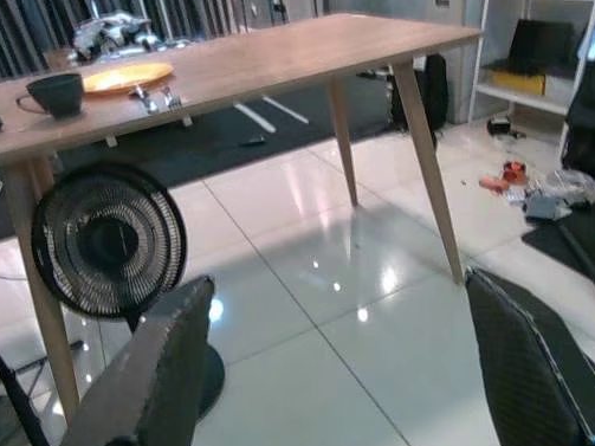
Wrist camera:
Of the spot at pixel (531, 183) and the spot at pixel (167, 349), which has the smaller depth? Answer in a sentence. Of the spot at pixel (531, 183) and the spot at pixel (167, 349), nearest the camera position is the spot at pixel (167, 349).
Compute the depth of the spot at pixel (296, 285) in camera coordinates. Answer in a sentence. The z-distance from the camera to the spot at pixel (296, 285) is 1.35 m.
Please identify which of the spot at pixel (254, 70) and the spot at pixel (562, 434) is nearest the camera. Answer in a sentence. Depth-wise, of the spot at pixel (254, 70) and the spot at pixel (562, 434), the nearer is the spot at pixel (562, 434).
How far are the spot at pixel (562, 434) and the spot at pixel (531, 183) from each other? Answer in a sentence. Between the spot at pixel (562, 434) and the spot at pixel (531, 183), the distance is 1.79 m.
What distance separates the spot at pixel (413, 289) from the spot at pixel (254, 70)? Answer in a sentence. The segment joining the spot at pixel (413, 289) and the spot at pixel (254, 70) has a length of 0.72 m.
